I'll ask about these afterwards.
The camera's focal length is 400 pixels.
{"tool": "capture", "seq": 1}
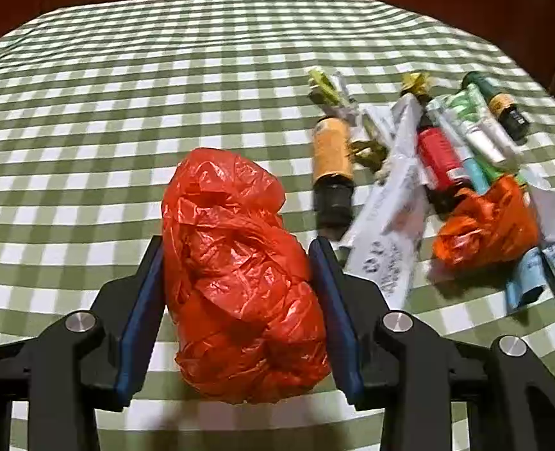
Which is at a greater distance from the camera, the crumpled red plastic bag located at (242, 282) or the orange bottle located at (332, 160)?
The orange bottle.

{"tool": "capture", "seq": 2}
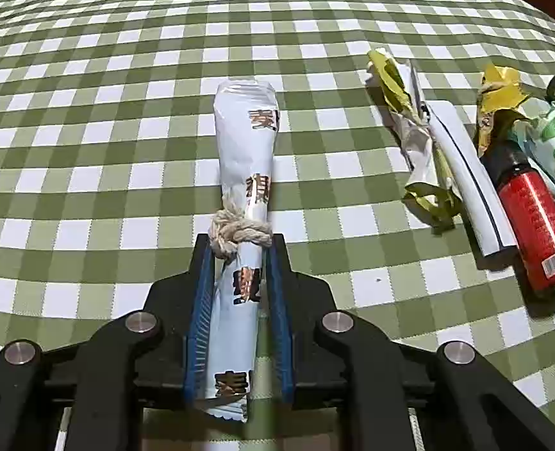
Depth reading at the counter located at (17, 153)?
Around 16.9 cm.

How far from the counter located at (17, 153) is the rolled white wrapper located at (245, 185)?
Around 13.2 cm.

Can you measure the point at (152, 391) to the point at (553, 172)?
Around 19.0 cm.

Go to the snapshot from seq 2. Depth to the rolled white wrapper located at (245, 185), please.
Around 12.3 cm.

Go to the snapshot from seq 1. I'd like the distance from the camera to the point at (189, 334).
Around 10.1 cm.

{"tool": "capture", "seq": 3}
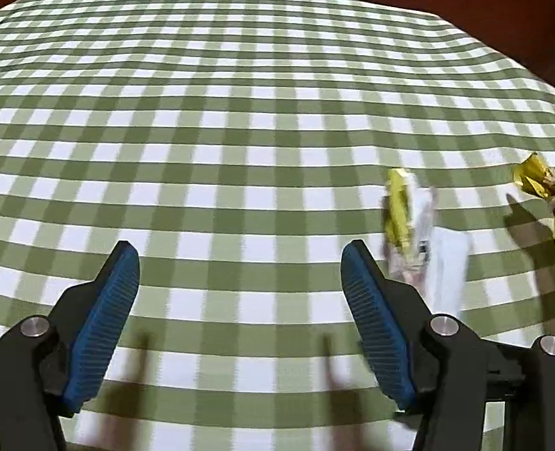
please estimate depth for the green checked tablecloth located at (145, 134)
Around 21.6 cm.

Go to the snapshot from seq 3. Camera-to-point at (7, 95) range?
Around 22.7 cm.

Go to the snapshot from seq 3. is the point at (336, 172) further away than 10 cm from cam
Yes.

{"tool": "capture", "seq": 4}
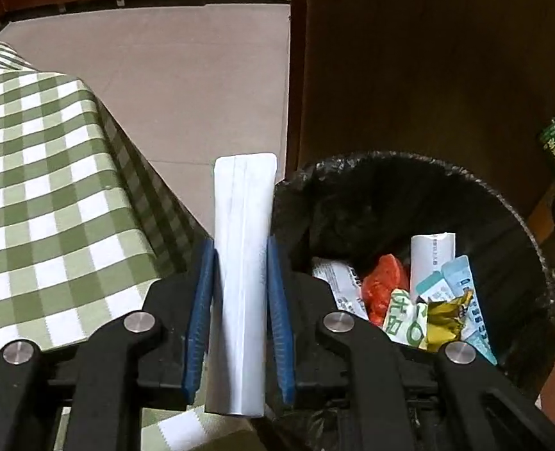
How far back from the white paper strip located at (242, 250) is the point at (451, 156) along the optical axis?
Around 52.8 cm.

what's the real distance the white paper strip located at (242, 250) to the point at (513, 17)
Around 52.2 cm.

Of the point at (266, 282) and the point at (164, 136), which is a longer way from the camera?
The point at (164, 136).

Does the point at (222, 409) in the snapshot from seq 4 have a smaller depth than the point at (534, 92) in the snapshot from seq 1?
Yes.

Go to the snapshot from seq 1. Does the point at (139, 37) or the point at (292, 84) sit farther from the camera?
The point at (139, 37).

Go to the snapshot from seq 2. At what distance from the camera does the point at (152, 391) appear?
Around 6.9 cm.

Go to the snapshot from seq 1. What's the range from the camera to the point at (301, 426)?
Around 14.8 cm.

